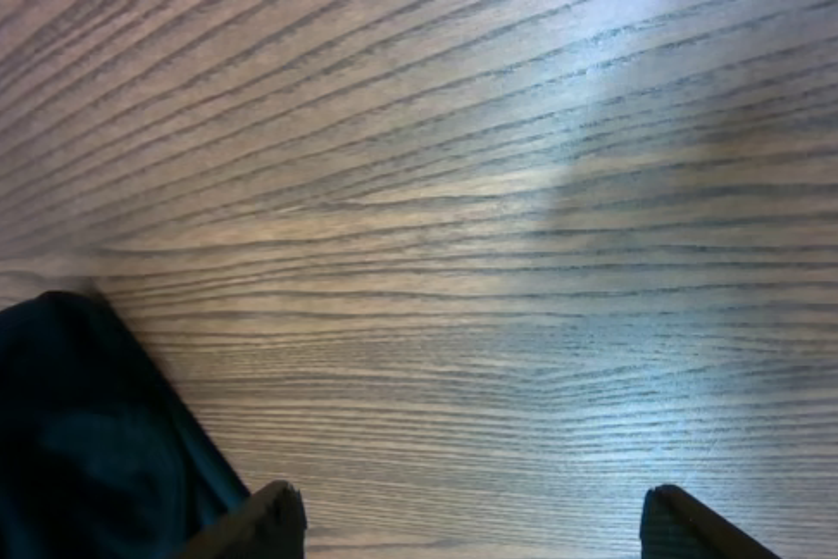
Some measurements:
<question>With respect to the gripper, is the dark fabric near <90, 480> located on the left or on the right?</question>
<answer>left</answer>
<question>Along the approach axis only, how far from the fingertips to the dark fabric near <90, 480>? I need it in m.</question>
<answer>~0.141 m</answer>
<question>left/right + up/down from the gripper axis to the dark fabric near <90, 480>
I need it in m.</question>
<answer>left by 0.190 m / down by 0.121 m</answer>
